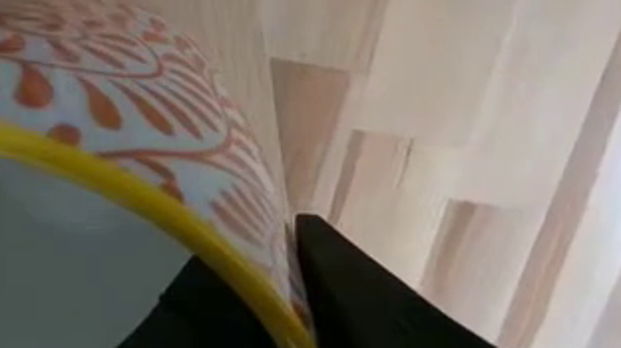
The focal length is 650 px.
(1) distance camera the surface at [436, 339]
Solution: Around 7 centimetres
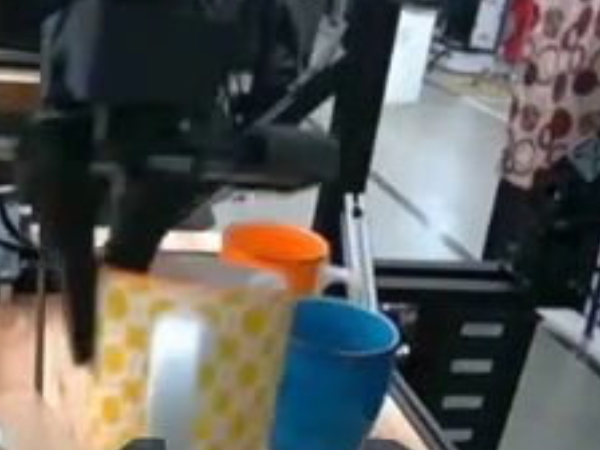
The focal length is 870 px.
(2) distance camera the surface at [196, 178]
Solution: Around 34 centimetres
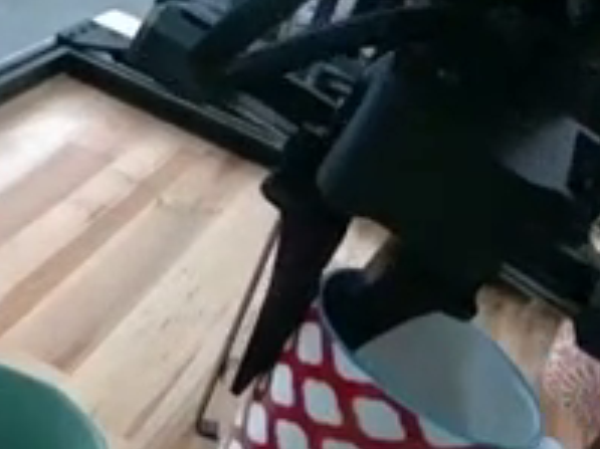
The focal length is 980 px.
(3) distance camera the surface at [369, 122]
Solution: Around 25 centimetres
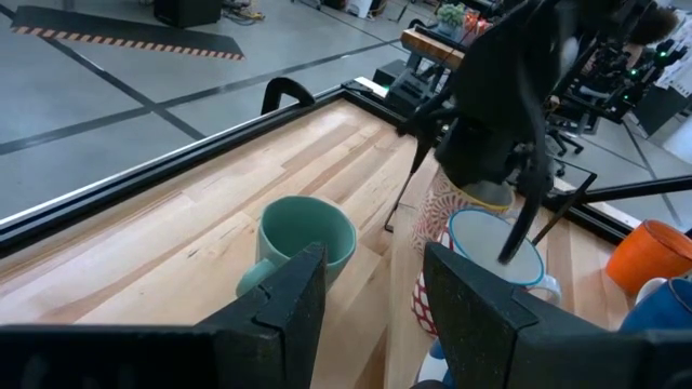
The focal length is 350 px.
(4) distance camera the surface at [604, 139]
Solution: Around 401 centimetres
